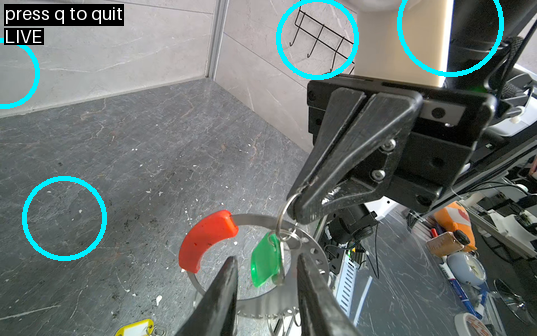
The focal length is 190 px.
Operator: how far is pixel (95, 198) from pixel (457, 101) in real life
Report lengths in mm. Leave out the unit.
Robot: 536
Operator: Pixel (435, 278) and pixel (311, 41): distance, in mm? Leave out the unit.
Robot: 811
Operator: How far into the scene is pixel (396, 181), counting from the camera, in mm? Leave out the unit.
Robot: 126
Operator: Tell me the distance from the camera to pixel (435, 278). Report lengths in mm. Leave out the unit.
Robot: 576
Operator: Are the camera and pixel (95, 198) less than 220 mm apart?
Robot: No.
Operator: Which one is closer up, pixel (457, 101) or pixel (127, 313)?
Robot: pixel (457, 101)
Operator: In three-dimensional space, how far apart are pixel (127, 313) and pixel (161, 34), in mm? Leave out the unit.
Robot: 702
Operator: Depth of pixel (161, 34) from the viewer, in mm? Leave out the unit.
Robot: 620
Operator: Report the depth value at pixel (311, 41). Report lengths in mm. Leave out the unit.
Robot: 648
